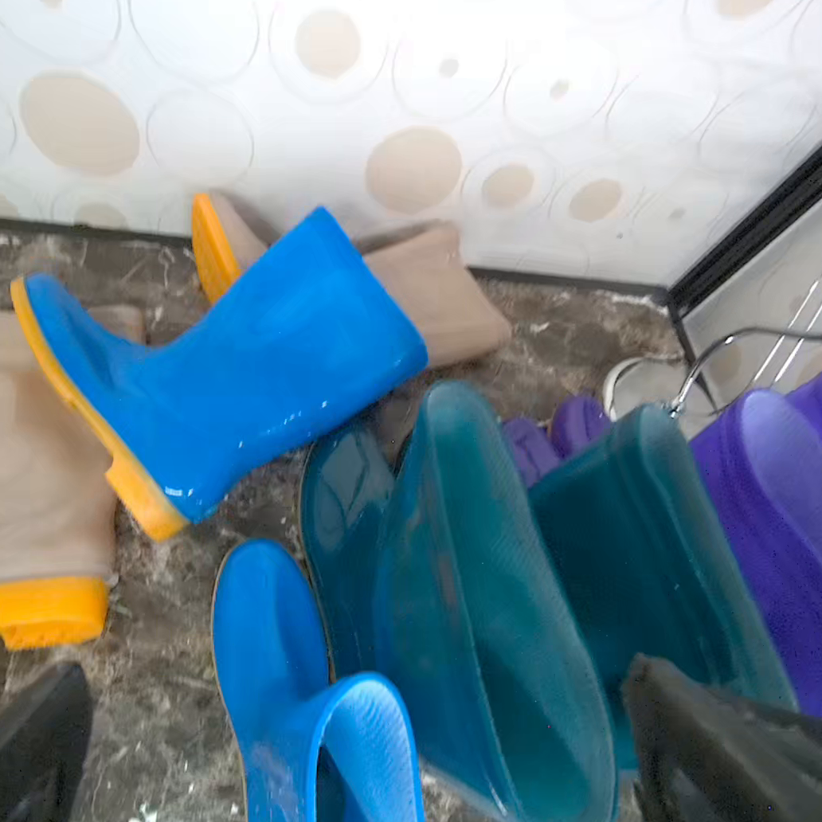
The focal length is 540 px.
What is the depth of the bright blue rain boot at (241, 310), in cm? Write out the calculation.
Real size ≈ 25.8 cm
Opposite edges: (83, 416), (348, 240)
Apparent size = √((348 − 83)² + (416 − 240)²) = 318 px
Distance from the camera = focal length × real size / apparent size = 540 × 25.8 / 318 = 43.8 cm
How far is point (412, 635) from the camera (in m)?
0.241
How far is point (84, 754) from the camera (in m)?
0.095
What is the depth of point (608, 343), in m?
0.657
